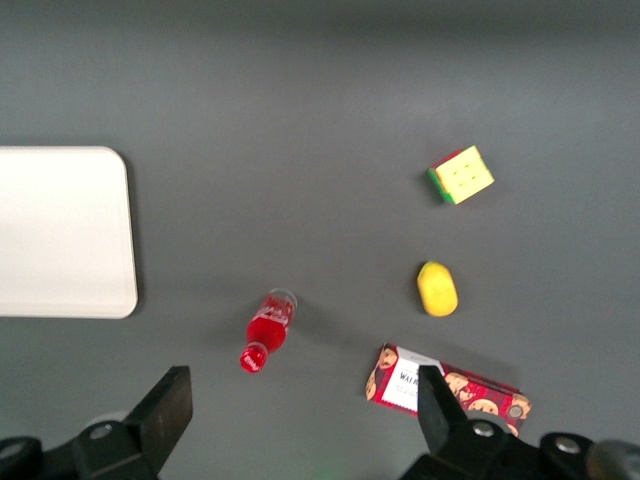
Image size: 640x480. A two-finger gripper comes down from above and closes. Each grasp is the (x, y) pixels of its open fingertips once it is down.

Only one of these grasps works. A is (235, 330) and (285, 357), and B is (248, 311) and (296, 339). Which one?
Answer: A

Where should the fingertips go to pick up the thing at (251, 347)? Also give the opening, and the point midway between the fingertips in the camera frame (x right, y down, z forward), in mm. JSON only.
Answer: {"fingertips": [[238, 342], [275, 358]], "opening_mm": 49, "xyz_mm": [-82, 133, 464]}

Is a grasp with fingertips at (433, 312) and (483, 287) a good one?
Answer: No

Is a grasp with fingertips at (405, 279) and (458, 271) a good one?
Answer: Yes

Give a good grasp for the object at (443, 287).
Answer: [[411, 293], [456, 280]]

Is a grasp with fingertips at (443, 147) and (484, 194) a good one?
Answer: Yes

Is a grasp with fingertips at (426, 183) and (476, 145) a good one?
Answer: Yes

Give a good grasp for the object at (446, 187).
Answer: [[443, 147], [471, 202]]

